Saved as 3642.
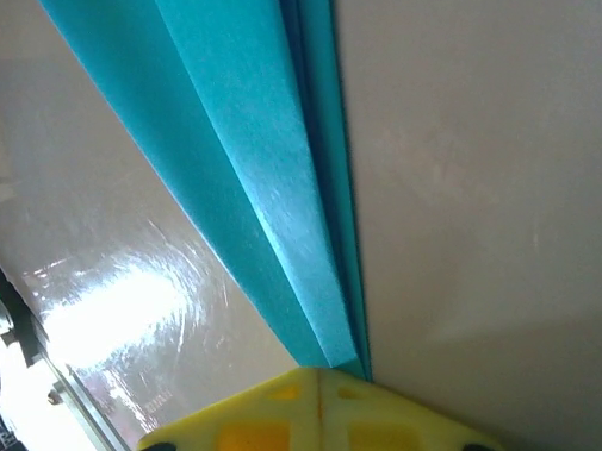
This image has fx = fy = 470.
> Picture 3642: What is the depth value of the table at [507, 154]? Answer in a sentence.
Seen from the camera, the table at [507, 154] lies at a depth of 5.3 cm.
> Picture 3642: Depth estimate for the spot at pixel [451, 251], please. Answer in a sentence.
Relative to the camera, the spot at pixel [451, 251] sits at a depth of 6.3 cm.
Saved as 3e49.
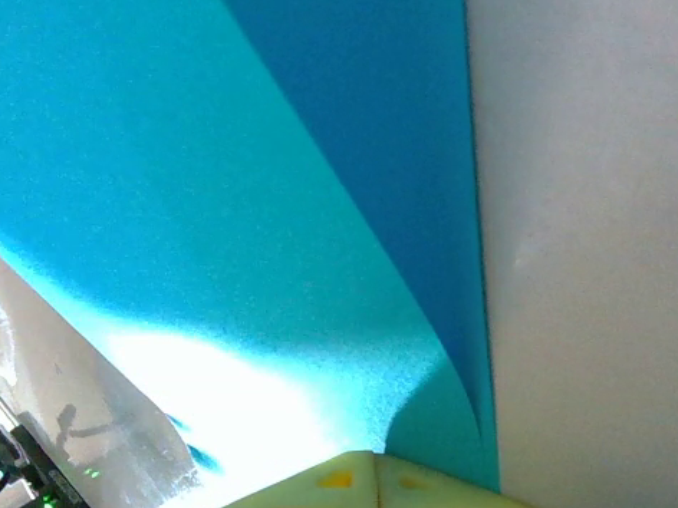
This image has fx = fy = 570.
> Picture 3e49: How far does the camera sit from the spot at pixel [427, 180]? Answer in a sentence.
The spot at pixel [427, 180] sits 5.8 cm from the camera.
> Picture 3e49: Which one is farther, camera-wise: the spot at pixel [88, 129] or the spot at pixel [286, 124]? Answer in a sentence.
For the spot at pixel [88, 129] versus the spot at pixel [286, 124], the deeper object is the spot at pixel [88, 129].
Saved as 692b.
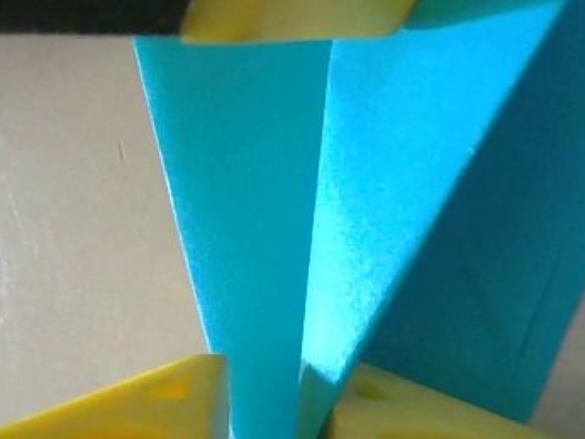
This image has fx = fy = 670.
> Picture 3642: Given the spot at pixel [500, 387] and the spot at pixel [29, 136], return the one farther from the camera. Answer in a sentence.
Comparing how far the spot at pixel [500, 387] and the spot at pixel [29, 136] are from the camera, the farther is the spot at pixel [29, 136].
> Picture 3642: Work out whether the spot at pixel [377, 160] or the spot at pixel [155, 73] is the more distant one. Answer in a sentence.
Of the spot at pixel [377, 160] and the spot at pixel [155, 73], the one with the larger depth is the spot at pixel [155, 73].
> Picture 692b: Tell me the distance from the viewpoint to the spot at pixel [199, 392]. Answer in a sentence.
From where the picture was taken, the spot at pixel [199, 392] is about 8.1 cm away.
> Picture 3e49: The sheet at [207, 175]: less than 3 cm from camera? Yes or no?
No.
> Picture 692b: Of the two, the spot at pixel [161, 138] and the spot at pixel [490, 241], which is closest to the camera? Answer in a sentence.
For the spot at pixel [161, 138] versus the spot at pixel [490, 241], closer to the camera is the spot at pixel [490, 241].
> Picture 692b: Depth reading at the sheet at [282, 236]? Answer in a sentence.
The depth of the sheet at [282, 236] is 11.2 cm.
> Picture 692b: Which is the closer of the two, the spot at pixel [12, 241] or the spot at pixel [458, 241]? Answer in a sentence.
Of the spot at pixel [12, 241] and the spot at pixel [458, 241], the shallower in depth is the spot at pixel [458, 241].
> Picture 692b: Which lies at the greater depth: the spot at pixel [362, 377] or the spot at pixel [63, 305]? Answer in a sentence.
Between the spot at pixel [63, 305] and the spot at pixel [362, 377], the one that lies farther from the camera is the spot at pixel [63, 305].
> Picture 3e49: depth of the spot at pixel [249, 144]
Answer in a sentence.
The spot at pixel [249, 144] appears at a camera distance of 7.0 cm.
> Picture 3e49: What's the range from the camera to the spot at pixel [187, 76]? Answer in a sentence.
The spot at pixel [187, 76] appears at a camera distance of 7.1 cm.
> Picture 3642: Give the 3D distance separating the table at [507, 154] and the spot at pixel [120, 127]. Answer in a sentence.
The Euclidean distance from the table at [507, 154] to the spot at pixel [120, 127] measures 9.5 cm.
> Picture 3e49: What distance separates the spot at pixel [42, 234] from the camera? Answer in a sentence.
In camera coordinates, the spot at pixel [42, 234] has a depth of 12.7 cm.
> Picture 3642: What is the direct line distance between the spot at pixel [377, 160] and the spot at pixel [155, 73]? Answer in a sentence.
Going straight from the spot at pixel [377, 160] to the spot at pixel [155, 73] covers 4.9 cm.
